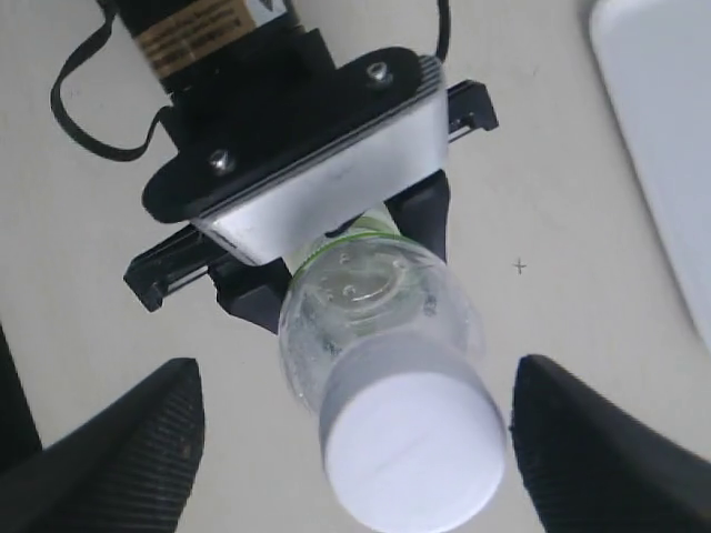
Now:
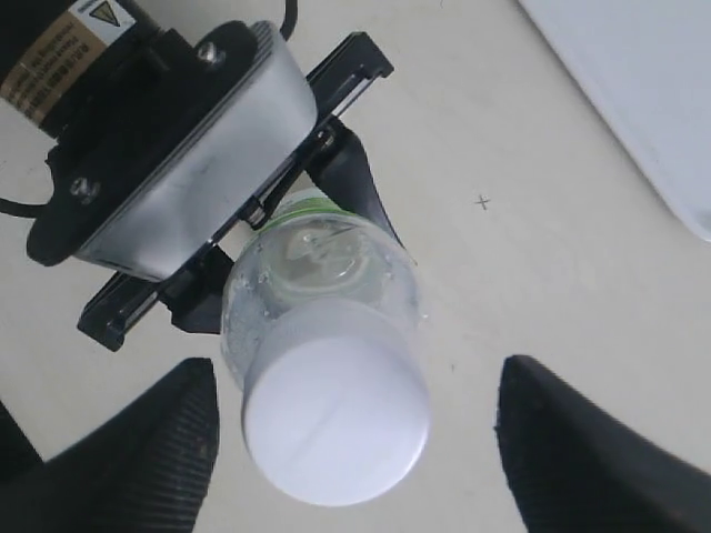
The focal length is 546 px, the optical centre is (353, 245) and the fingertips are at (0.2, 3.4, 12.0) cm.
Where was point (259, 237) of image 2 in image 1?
[335, 246]
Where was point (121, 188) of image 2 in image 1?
[257, 170]
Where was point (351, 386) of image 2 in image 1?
[435, 420]
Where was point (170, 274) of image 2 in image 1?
[265, 262]
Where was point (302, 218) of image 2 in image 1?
[384, 240]
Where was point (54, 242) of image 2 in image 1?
[175, 202]
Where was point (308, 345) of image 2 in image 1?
[398, 378]
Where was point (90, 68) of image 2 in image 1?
[233, 42]
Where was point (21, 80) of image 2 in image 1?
[166, 33]
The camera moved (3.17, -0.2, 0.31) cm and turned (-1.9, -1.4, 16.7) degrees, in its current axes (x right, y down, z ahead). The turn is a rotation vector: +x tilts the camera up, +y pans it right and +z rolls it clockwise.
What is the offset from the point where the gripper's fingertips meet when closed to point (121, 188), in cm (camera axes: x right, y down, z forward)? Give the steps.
Match in image 1: (257, 170)
Lens distortion: small
Corrected for the turn = (257, 170) rotated by (1.9, 1.4, -16.7) degrees = (250, 181)
Disparity in x = 250 - 121 = 129 px
Pixels from centre = 250 - 353 = -103 px
Depth = (focal length * move right - pixels from centre * move ahead) / disparity = (546 * 3.17 - (-103) * 0.31) / 129 = (1730.82 - (-31.93)) / 129 = 1762.75 / 129 = 13.7 cm
Right of the camera = (x - centre x) * depth / focal length = (121 - 353) * 13.7 / 546 = -5.8 cm
Down from the camera = (y - centre y) * depth / focal length = (188 - 245) * 13.7 / 546 = -1.4 cm
From the fingertips = (right, down, depth) - fingertips = (-5.8, -1.4, 13.7) - (0.2, 3.4, 12.0) = (-6.0, -4.8, 1.7) cm
If I closed now, would that point be between the fingertips? no
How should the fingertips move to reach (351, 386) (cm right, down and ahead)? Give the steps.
Match in image 1: (435, 420)
Lens distortion: small
Corrected for the turn = (435, 420) rotated by (1.9, 1.4, -16.7) degrees = (492, 369)
Disparity in x = 492 - 351 = 141 px
Pixels from centre = 492 - 353 = 139 px
Depth = (focal length * move right - pixels from centre * move ahead) / disparity = (546 * 3.17 - 139 * 0.31) / 141 = (1730.82 - 43.09) / 141 = 1687.73 / 141 = 12.0 cm
Right of the camera = (x - centre x) * depth / focal length = (351 - 353) * 12.0 / 546 = 0.0 cm
Down from the camera = (y - centre y) * depth / focal length = (386 - 245) * 12.0 / 546 = 3.1 cm
From the fingertips = (right, down, depth) - fingertips = (0.0, 3.1, 12.0) - (0.2, 3.4, 12.0) = (-0.2, -0.3, 0.0) cm
If I closed now, would that point be between the fingertips? yes
